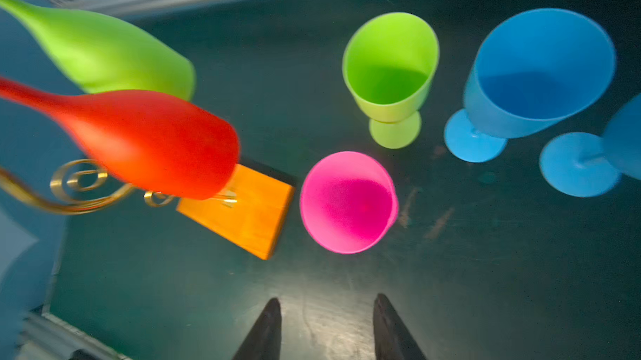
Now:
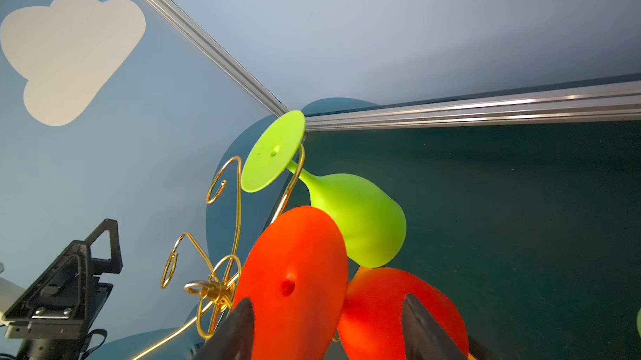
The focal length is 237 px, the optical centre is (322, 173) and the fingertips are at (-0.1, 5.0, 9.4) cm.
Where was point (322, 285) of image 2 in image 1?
out of view
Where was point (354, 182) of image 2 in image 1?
[97, 17]
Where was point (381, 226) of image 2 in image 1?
[152, 70]
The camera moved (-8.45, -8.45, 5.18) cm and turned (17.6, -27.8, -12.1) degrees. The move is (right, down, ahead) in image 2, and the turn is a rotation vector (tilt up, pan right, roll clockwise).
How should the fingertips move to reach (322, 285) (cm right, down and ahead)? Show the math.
Match in image 1: out of view, so can't triangulate
Estimated depth ≈ 10.4 cm
Right of the camera ≈ 0.0 cm
Down from the camera ≈ 4.6 cm
Offset = (right, down, depth) - fingertips = (0.0, 4.6, 10.4) - (-0.1, 5.0, 9.4) = (0.1, -0.4, 1.0) cm
If I closed now, would that point be between the fingertips? maybe
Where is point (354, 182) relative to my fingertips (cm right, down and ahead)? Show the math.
Match in image 1: (97, 17)
Lens distortion: small, but non-square pixels can throw off triangulation
Estimated depth ≈ 23.5 cm
Right of the camera = (x - centre x) * depth / focal length = (354 - 322) * 23.5 / 237 = 3.2 cm
Down from the camera = (y - centre y) * depth / focal length = (182 - 173) * 23.5 / 237 = 0.9 cm
Offset = (right, down, depth) - fingertips = (3.2, 0.9, 23.5) - (-0.1, 5.0, 9.4) = (3.3, -4.1, 14.1) cm
If I closed now, would that point be between the fingertips? no
